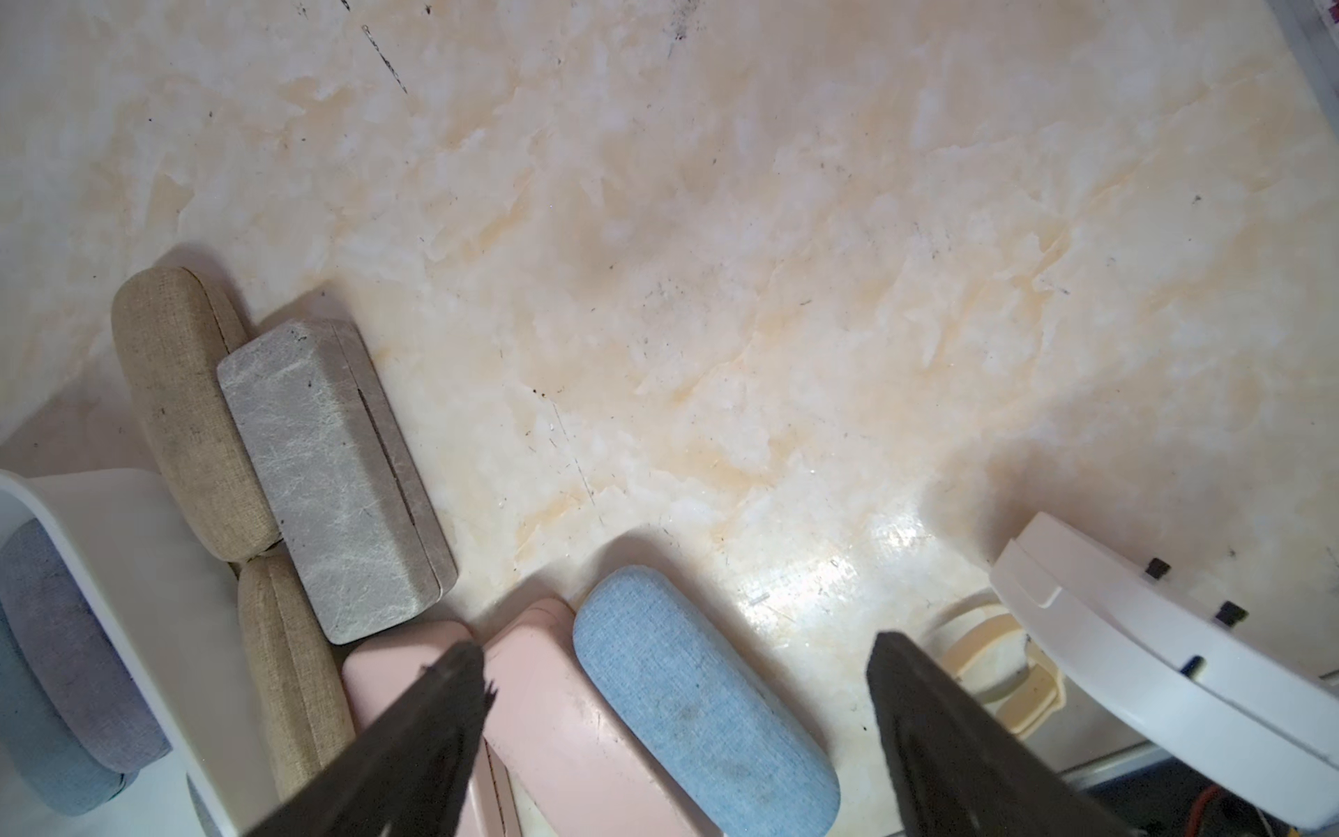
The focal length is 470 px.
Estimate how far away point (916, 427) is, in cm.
23.4
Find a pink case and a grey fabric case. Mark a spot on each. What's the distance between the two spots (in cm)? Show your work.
Pink case: pixel (597, 786), depth: about 24.9 cm
Grey fabric case: pixel (341, 483), depth: about 25.3 cm
Offset in the image plane: about 20.4 cm
Depth offset = 25.3 - 24.9 = 0.4 cm
Distance = sqrt(offset in the image plane^2 + depth offset^2) = sqrt(20.4^2 + 0.4^2) = 20.4 cm
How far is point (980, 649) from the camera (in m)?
0.217
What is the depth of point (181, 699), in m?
0.244
